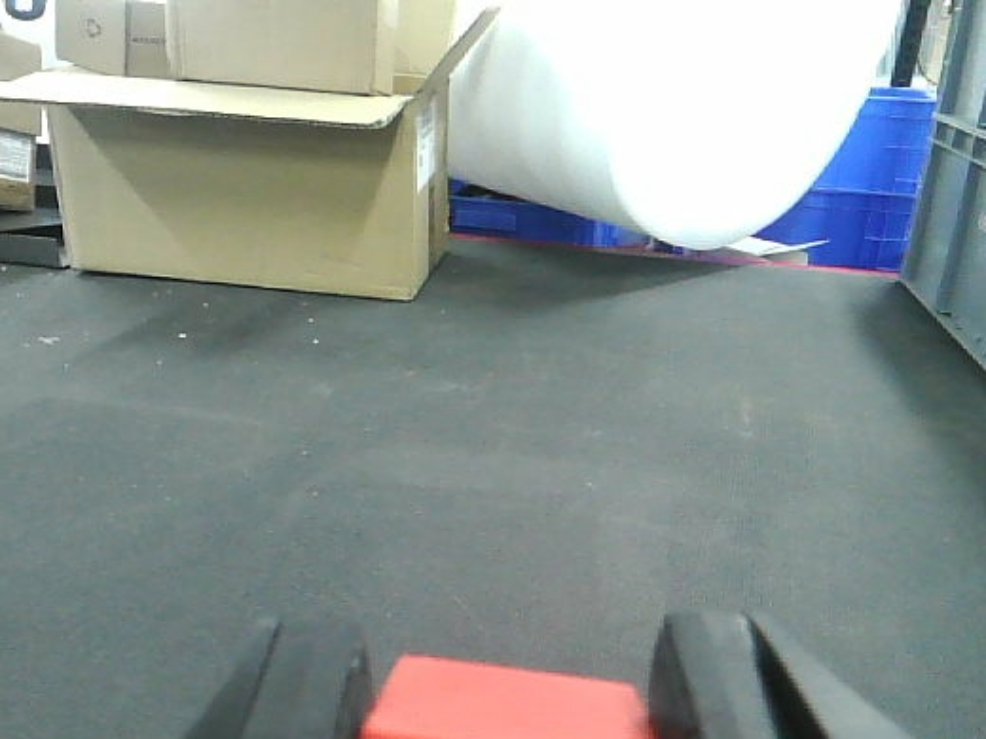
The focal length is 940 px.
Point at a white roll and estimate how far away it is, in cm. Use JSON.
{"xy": [679, 122], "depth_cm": 111.9}
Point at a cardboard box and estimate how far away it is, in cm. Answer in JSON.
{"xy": [317, 46], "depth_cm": 107.3}
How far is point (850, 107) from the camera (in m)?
1.295
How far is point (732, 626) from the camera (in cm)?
10.3
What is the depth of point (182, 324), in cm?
103.6
